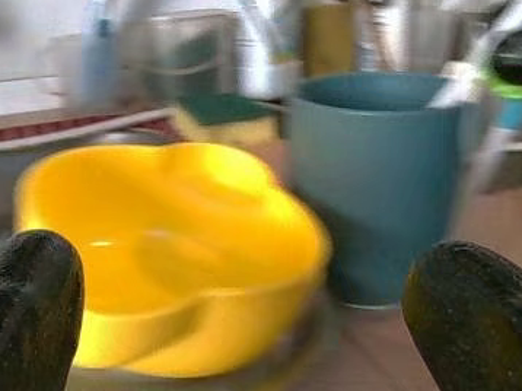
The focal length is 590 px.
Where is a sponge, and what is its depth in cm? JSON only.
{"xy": [229, 118], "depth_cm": 51.4}
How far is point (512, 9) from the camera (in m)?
0.212
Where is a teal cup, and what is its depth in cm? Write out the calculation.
Location: (375, 155)
Opposite edges: (295, 190), (457, 190)
Apparent size = 457 - 295 = 162 px
Physical size ≈ 6.8 cm
Depth = focal length * physical size / apparent size = 590 * 6.8 / 162 = 24.8 cm
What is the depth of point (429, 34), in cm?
74.4
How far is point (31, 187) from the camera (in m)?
0.213
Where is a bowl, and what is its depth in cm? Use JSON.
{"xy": [206, 257], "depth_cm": 26.8}
